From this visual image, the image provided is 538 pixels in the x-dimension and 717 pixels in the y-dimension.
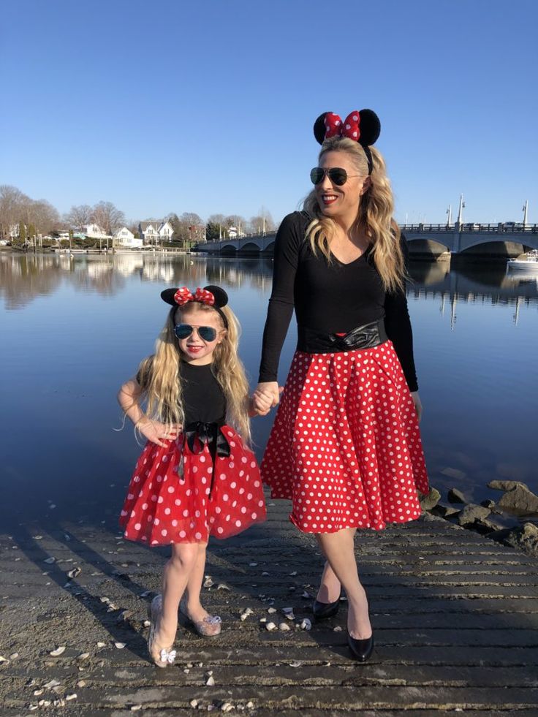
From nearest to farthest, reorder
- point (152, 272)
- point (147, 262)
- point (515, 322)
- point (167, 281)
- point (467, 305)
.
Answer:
point (515, 322), point (467, 305), point (167, 281), point (152, 272), point (147, 262)

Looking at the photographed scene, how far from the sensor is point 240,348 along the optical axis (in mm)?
12438

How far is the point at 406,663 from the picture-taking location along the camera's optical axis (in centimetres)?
237

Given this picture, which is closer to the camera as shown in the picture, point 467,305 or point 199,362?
point 199,362

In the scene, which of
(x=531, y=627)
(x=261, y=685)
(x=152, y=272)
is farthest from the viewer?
(x=152, y=272)

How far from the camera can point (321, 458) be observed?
7.71 feet

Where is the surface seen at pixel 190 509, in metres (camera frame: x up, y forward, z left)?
(-0.66, 2.38, 0.34)

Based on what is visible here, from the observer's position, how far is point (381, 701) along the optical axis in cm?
216

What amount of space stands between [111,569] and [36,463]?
340 centimetres

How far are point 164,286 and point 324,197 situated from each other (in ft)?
82.6

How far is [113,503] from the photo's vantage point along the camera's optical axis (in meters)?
5.31

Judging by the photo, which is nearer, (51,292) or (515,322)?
(515,322)

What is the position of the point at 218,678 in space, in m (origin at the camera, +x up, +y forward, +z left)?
(-1.34, 2.28, 0.21)

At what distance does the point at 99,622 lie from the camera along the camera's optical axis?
2.66 metres

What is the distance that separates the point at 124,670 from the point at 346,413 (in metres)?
1.45

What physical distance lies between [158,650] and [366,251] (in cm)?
199

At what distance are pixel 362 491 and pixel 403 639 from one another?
757 mm

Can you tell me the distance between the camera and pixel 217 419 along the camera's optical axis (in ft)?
8.35

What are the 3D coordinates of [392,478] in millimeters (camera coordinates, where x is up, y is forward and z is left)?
(-545, 2477, -564)

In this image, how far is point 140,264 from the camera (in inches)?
2016

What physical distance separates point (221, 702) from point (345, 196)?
2163mm

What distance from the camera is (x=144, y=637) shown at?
2.55 meters

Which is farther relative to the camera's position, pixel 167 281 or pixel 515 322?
pixel 167 281
